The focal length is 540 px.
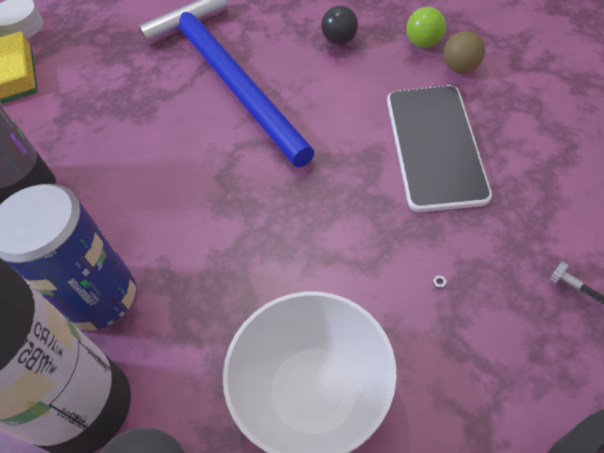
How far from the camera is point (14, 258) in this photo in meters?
0.36

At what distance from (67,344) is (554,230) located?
39.4 cm

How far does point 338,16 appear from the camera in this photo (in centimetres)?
60.3

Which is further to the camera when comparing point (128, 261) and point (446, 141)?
point (446, 141)

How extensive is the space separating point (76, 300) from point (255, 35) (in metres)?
0.40

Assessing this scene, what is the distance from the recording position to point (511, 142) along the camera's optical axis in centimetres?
53.0

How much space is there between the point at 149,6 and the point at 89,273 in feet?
1.51

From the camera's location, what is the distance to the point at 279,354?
1.380 feet

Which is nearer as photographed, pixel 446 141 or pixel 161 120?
pixel 446 141

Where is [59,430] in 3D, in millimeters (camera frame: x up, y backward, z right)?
(-133, -354, -158)

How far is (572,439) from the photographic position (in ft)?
1.09

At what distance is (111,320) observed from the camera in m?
0.45

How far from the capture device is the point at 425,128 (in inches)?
21.25

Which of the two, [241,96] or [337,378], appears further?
[241,96]

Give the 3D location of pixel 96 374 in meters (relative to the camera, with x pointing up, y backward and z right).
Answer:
(-0.100, -0.367, -0.139)

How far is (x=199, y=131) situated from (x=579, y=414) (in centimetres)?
43.3

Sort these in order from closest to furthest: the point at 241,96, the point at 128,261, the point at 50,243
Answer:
the point at 50,243, the point at 128,261, the point at 241,96

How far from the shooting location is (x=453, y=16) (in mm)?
647

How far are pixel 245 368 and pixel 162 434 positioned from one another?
7.3 cm

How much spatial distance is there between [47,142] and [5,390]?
368mm

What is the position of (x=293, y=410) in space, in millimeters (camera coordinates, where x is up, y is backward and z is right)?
(-136, -401, -6)

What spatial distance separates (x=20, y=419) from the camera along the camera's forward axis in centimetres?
32.2

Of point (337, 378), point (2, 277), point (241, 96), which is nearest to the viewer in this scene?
point (2, 277)
